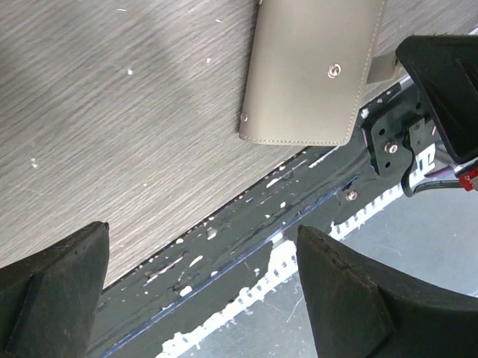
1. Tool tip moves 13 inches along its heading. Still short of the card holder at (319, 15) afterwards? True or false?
False.
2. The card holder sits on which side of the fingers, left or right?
Right.
